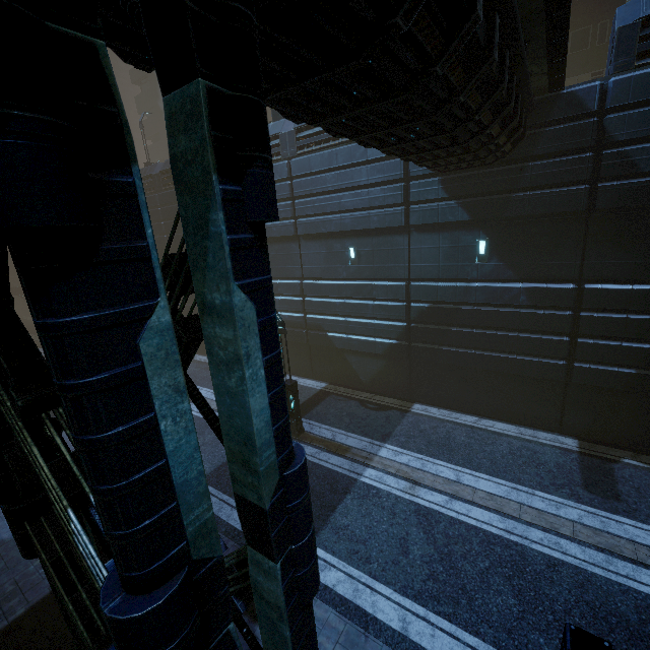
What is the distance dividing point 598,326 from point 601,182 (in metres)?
4.64

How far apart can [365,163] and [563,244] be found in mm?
8244

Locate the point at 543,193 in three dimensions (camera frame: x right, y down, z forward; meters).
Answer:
(7.32, -4.40, 10.88)

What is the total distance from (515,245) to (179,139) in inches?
510

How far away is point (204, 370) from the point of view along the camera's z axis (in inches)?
875

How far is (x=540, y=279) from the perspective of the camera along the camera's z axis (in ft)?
39.1

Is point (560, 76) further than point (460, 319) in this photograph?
No

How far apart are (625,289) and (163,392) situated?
45.0 feet

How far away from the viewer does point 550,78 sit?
31.0ft

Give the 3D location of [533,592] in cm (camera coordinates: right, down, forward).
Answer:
(480, 615, 747)

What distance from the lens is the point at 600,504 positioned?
31.4 ft

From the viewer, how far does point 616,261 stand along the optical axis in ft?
34.4

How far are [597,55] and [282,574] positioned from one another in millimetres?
33888

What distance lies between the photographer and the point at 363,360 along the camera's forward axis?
17016 millimetres

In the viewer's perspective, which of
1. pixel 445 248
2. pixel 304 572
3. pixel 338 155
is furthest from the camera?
pixel 338 155

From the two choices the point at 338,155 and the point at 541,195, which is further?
the point at 338,155

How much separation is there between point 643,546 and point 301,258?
16139mm

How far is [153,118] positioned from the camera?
1654 inches

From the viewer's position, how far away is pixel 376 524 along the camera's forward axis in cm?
953

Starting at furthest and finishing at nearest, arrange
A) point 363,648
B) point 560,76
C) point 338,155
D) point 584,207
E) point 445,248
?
1. point 338,155
2. point 445,248
3. point 584,207
4. point 560,76
5. point 363,648

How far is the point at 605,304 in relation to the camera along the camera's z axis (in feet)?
35.3

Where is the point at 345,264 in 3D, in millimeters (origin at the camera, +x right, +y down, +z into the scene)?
(1029, -2987, 16062)
